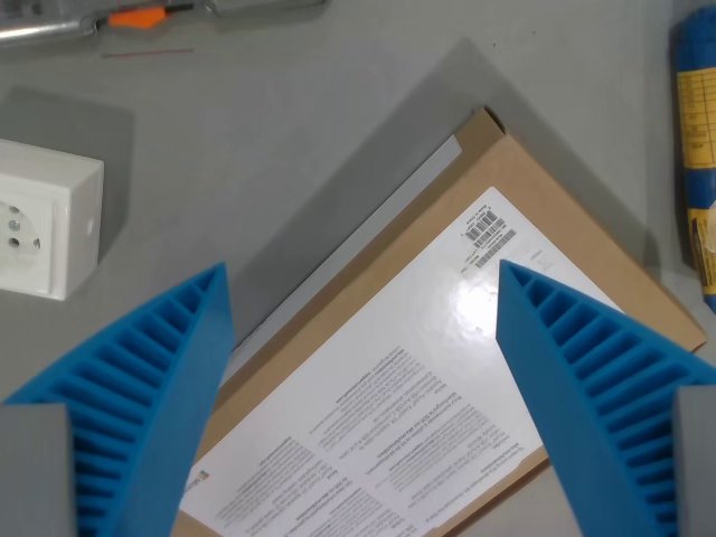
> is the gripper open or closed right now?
it's open
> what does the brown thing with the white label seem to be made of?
cardboard
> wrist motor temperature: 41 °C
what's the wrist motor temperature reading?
41 °C
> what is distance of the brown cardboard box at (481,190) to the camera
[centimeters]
30.2 centimeters
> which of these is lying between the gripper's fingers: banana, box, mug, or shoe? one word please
box
